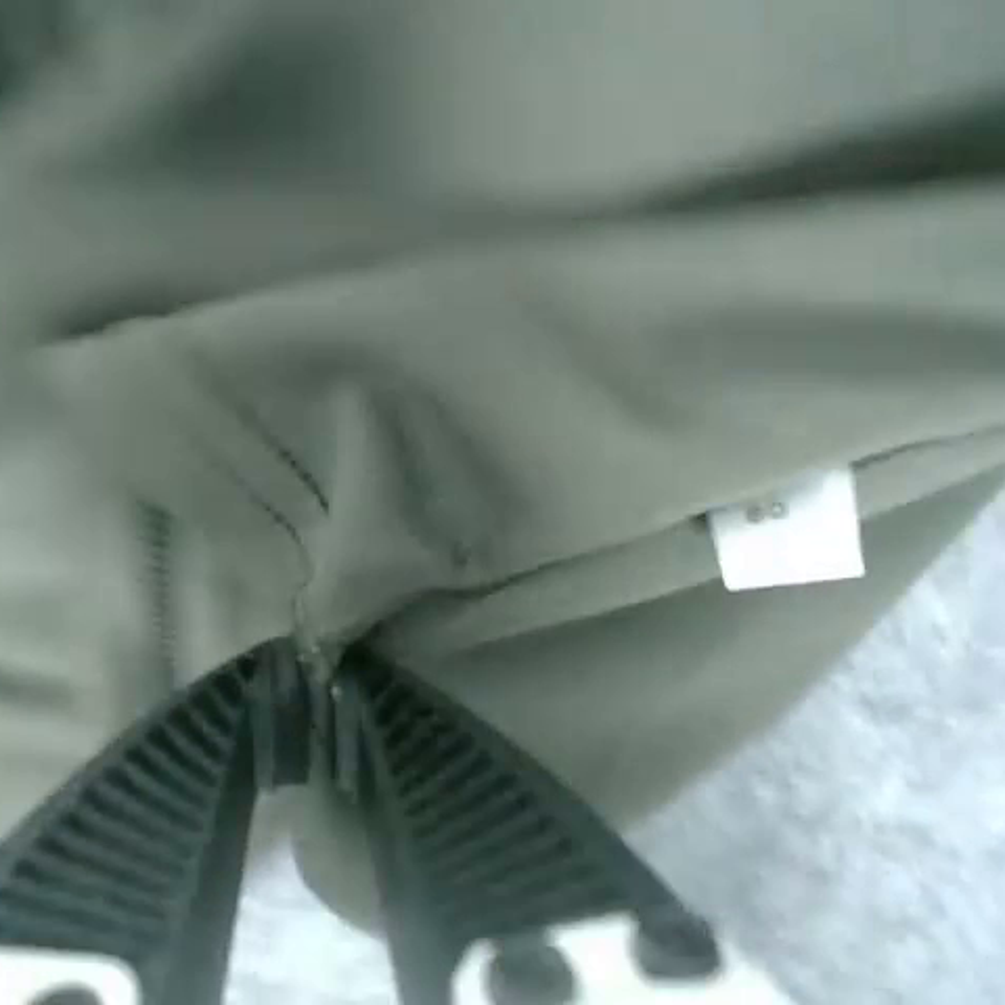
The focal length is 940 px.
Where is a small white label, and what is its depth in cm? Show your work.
Location: (796, 534)
Edge pixels: (714, 542), (857, 522)
Apparent span = √((857 - 714)² + (542 - 522)²) = 144 px
Physical span ≈ 2.1 cm
Distance = focal length · physical span / apparent span = 940 · 2.1 / 144 = 13.7 cm
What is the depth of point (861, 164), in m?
0.138
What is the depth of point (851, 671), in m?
0.165
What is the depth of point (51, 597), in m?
0.166
